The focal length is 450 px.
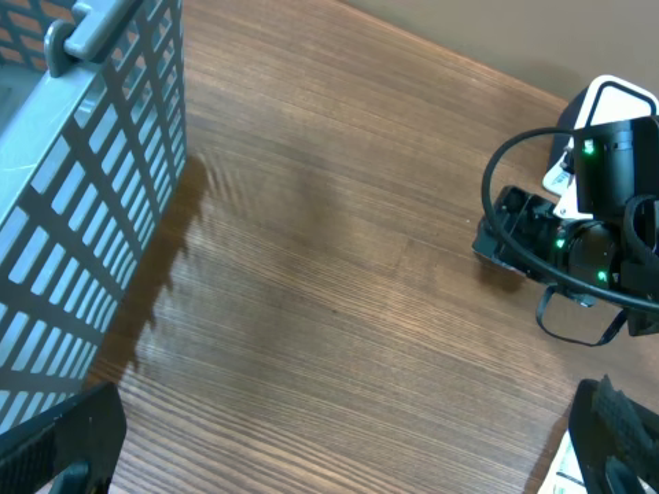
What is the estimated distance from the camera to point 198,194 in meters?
0.455

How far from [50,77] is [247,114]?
33.8cm

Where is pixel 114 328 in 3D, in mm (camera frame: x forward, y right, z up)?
(400, -189, -72)

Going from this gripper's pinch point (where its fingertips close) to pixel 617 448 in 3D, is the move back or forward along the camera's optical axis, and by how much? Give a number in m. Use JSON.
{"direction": "back", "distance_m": 0.019}

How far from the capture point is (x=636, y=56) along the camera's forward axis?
0.506 metres

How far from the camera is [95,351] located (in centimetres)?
35.1

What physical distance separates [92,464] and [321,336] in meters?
0.343

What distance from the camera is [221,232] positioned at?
1.460 ft

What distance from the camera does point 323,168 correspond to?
0.487 meters

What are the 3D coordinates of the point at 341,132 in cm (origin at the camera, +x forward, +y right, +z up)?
(50.6, 1.4, 13.0)

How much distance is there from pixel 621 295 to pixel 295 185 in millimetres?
321

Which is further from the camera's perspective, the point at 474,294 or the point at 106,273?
the point at 474,294

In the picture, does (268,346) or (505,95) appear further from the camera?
(505,95)

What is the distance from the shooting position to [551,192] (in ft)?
1.709

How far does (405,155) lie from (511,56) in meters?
0.212

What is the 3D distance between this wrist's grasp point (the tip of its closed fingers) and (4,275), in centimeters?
17.1

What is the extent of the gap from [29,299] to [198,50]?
0.389 m

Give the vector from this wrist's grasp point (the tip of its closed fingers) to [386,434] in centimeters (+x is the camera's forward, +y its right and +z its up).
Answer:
(30.6, 4.9, -13.6)

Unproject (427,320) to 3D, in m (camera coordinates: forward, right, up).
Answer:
(0.444, 0.099, -0.074)

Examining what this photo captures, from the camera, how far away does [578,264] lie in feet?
1.003

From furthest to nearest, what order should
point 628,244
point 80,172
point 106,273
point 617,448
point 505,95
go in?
point 505,95, point 106,273, point 628,244, point 80,172, point 617,448

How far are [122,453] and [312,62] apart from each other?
45.0cm

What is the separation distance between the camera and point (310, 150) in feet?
1.616

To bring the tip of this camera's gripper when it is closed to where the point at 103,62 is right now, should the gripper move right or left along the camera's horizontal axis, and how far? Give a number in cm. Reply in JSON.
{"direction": "left", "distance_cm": 9.1}

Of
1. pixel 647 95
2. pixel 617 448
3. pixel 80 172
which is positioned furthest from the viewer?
pixel 647 95

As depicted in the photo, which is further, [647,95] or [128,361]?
[647,95]

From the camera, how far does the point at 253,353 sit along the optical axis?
41.0 centimetres
